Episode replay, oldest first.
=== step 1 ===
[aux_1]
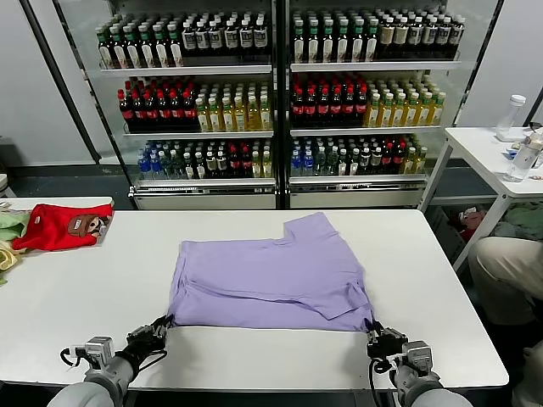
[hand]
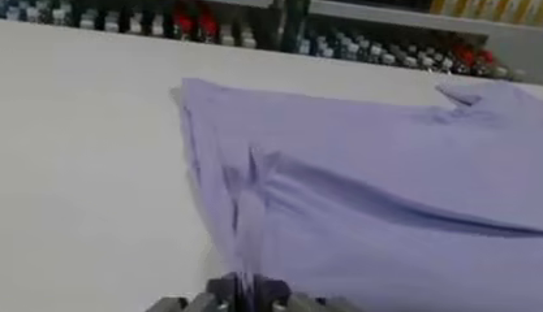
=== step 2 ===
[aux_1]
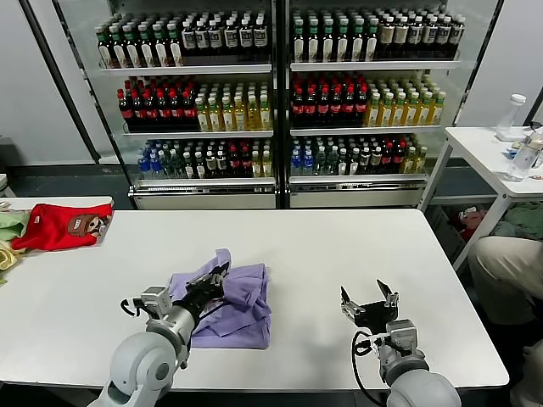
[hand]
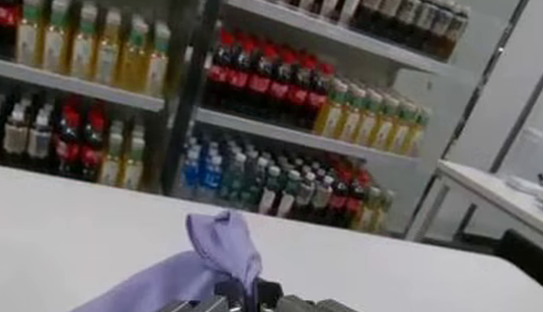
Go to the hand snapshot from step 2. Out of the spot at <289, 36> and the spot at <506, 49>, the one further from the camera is the spot at <506, 49>.
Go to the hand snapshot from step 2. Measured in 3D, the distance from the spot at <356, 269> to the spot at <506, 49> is 230.3 cm.
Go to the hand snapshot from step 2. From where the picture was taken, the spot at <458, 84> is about 161.3 cm away.
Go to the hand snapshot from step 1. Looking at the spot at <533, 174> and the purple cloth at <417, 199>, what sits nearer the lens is the purple cloth at <417, 199>.
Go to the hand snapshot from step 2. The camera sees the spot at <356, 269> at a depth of 55.7 cm.
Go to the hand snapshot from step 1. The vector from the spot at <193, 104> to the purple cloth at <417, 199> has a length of 20.6 cm.
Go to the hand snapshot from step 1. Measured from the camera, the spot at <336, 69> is 56.9 cm away.
